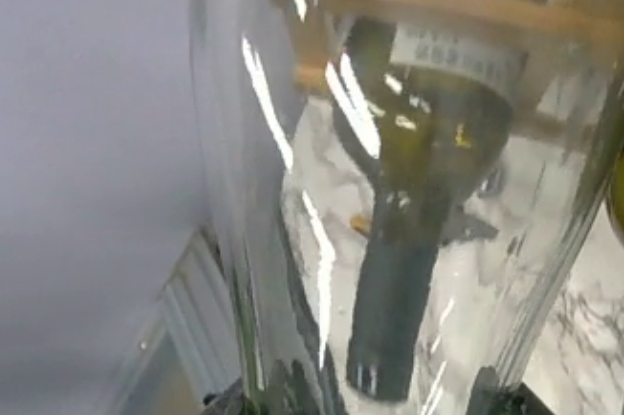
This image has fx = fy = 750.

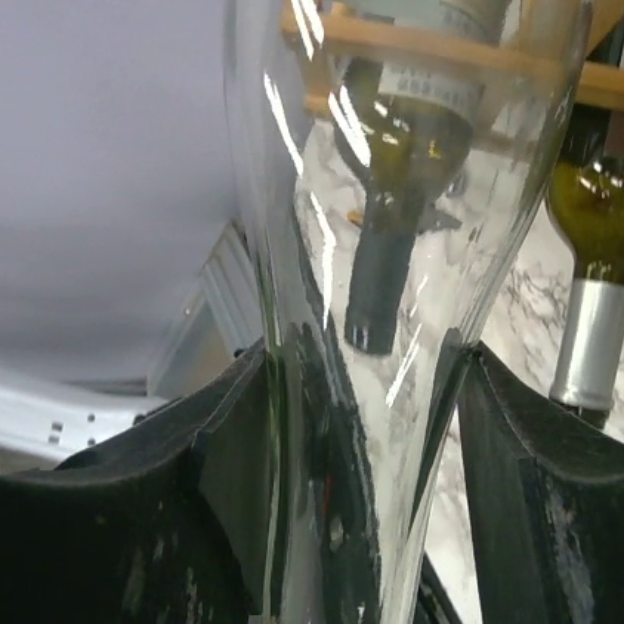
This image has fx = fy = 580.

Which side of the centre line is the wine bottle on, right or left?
Right

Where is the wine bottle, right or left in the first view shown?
Right

